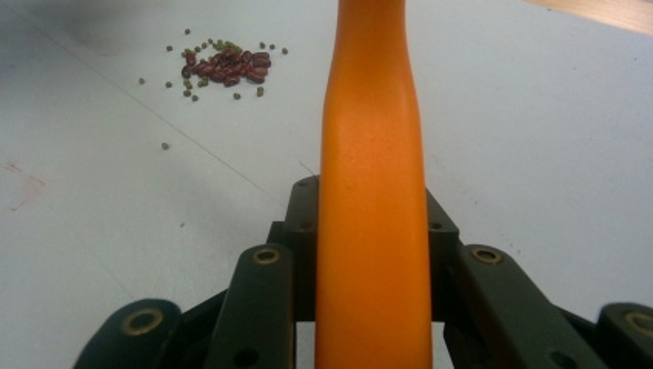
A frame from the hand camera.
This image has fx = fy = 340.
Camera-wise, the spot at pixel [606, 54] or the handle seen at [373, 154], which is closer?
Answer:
the handle seen at [373, 154]
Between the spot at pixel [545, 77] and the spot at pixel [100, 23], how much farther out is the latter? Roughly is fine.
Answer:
0.07 m
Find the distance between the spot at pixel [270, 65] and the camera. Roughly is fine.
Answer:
0.28 m
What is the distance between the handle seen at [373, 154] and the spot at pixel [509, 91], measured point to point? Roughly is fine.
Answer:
0.22 m
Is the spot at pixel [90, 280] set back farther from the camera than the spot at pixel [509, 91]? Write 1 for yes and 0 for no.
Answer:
0
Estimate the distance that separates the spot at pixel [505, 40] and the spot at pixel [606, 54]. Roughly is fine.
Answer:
0.08 m
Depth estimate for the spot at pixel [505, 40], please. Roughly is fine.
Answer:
0.28 m
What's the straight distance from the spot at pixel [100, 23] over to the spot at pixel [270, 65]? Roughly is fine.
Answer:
0.19 m
